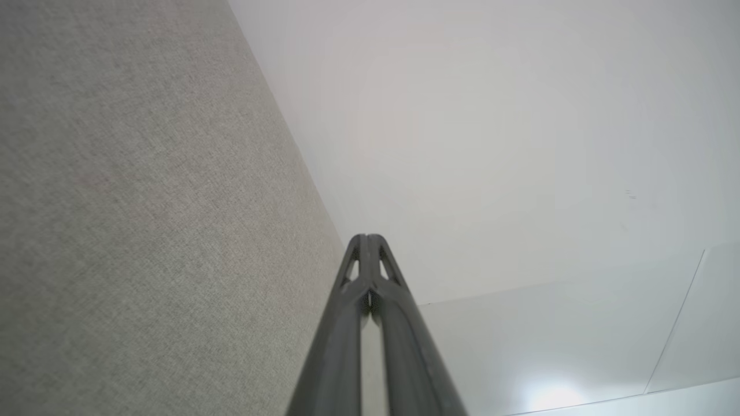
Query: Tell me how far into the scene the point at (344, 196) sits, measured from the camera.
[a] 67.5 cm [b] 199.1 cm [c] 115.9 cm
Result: [a] 67.5 cm
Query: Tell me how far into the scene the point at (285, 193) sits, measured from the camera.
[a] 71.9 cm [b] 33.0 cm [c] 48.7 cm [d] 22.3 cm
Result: [b] 33.0 cm
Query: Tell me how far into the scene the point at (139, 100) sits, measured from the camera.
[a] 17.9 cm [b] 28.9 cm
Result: [a] 17.9 cm
